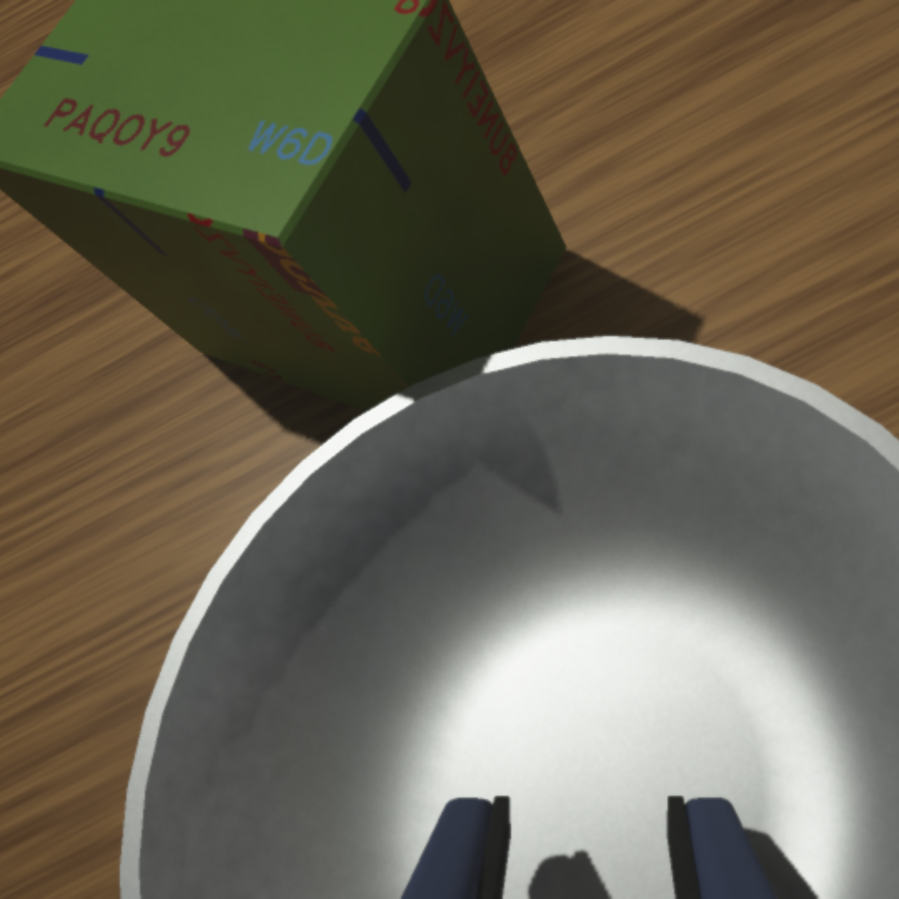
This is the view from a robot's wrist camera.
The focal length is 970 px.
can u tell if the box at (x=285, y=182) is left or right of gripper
The answer is left.
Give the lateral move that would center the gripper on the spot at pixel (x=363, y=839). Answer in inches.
Around 1.4 in left.
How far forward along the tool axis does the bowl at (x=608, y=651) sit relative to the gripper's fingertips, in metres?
About 0.024 m.
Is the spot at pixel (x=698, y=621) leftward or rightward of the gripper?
Right, judging by the image.
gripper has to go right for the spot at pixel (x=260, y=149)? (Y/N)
N
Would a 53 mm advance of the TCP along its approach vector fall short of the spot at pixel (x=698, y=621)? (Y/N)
N
